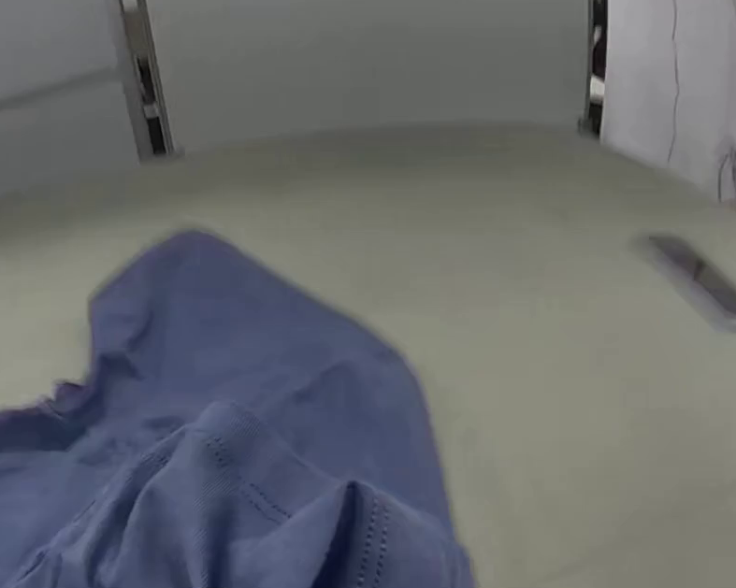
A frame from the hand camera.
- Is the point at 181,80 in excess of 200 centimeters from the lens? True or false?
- False
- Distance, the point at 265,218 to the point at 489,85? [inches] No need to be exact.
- approx 43 inches
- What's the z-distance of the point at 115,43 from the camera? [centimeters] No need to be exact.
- The depth is 101 centimeters.
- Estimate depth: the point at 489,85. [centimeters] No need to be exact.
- 138 centimeters, roughly.
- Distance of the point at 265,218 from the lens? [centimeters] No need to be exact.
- That's 51 centimeters.
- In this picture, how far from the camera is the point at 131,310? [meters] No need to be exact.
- That's 0.32 meters.
